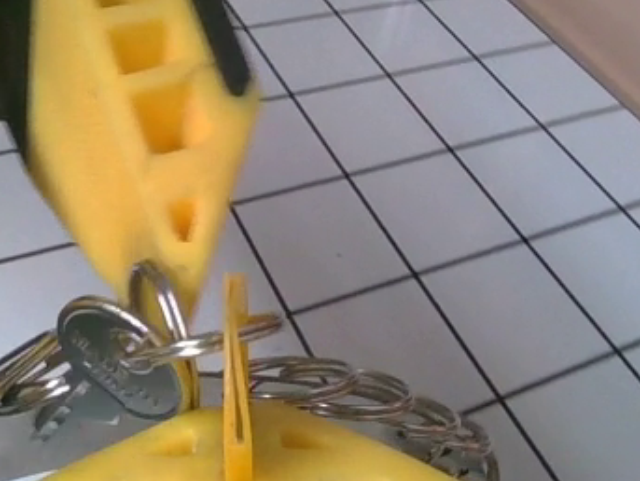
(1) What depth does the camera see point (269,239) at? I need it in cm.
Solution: I'd estimate 52.9cm.
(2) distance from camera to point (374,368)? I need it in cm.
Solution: Around 48.2cm.
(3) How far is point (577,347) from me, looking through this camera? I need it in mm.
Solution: It's 527mm away.
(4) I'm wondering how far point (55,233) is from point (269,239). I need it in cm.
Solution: About 15.0cm apart.
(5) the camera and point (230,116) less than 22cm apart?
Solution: yep
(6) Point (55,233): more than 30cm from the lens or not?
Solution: yep
